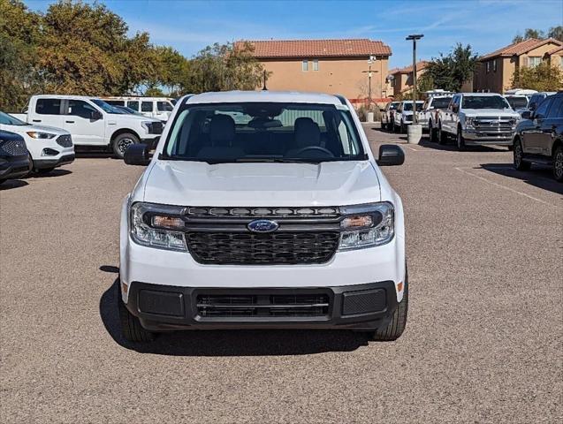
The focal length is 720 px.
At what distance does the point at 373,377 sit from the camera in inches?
175

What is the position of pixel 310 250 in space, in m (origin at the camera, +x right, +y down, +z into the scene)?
(0.17, 0.23, 4.25)

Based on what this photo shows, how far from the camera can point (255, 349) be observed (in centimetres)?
498

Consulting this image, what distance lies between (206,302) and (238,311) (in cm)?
20

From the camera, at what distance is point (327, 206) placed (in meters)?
4.22

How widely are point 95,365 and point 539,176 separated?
1388cm

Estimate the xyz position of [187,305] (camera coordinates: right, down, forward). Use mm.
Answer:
(-550, 547, 4207)

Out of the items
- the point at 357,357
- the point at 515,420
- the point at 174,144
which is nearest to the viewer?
the point at 515,420

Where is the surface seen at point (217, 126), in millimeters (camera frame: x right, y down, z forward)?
(-512, -686, 5770)

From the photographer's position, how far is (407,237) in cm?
902

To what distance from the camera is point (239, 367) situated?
4645 mm

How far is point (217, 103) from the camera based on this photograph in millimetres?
5988

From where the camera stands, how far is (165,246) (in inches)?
169

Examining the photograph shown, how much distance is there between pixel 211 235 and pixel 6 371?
1.65m

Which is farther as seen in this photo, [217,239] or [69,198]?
[69,198]

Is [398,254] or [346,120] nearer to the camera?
[398,254]

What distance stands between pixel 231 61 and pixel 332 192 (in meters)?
63.7

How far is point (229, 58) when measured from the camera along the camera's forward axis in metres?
66.6

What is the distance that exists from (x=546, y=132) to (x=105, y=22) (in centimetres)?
3298

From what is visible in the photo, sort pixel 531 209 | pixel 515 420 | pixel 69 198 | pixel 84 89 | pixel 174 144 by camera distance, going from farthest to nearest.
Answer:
pixel 84 89 → pixel 69 198 → pixel 531 209 → pixel 174 144 → pixel 515 420

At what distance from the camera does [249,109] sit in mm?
5996

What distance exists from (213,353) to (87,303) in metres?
1.70

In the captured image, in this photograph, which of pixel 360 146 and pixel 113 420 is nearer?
pixel 113 420
